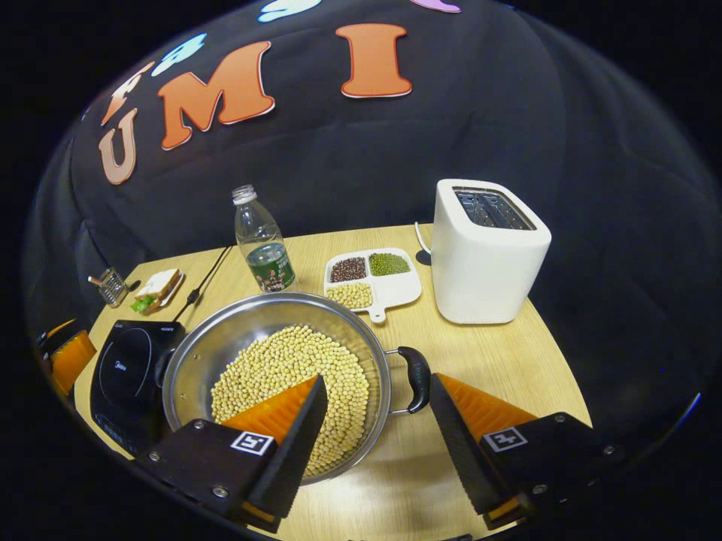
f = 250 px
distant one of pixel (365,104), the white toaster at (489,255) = Pixel (365,104).
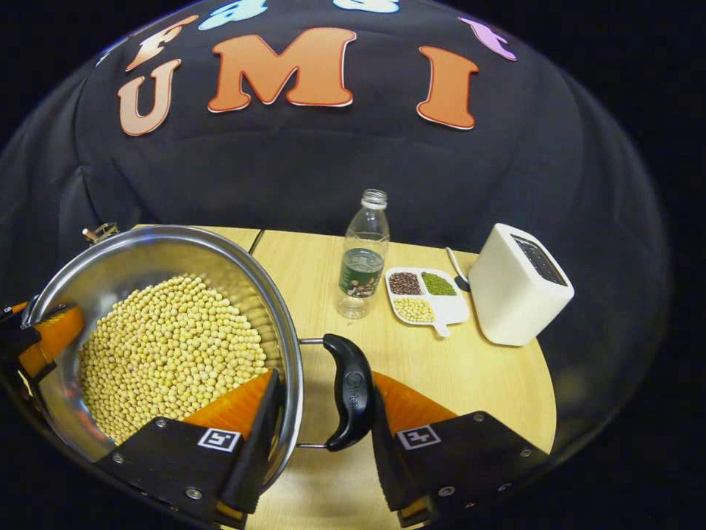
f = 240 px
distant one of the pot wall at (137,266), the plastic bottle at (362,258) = The plastic bottle.
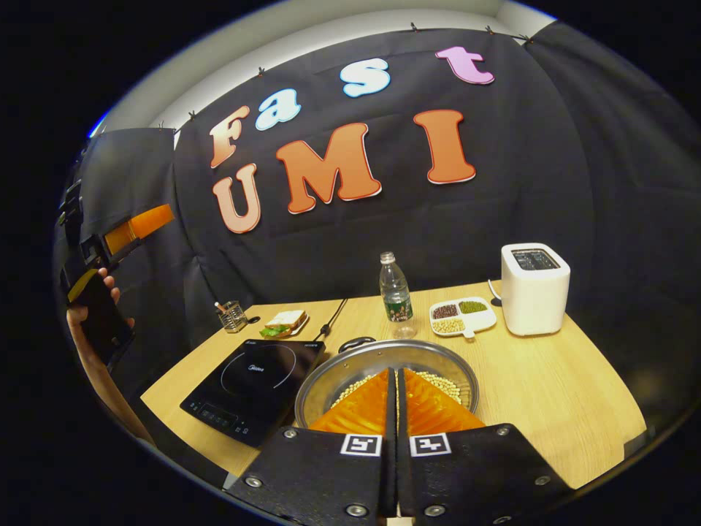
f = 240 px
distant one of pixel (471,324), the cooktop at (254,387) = Pixel (471,324).
